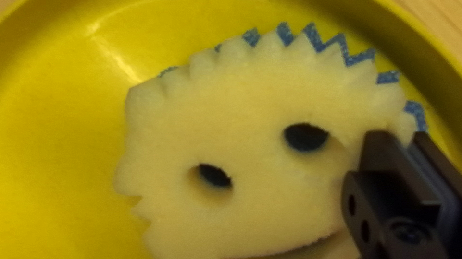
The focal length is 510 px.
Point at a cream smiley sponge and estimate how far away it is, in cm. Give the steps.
Pixel: (249, 120)
Endpoints: (147, 228), (403, 94)
Apparent size = √((403 − 147)² + (228 − 94)²) = 289 px
Actual size ≈ 9.4 cm
Depth = focal length × actual size ÷ apparent size = 510 × 9.4 ÷ 289 = 16.6 cm
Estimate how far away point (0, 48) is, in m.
0.21
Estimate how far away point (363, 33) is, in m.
0.18
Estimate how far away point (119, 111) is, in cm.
22.1
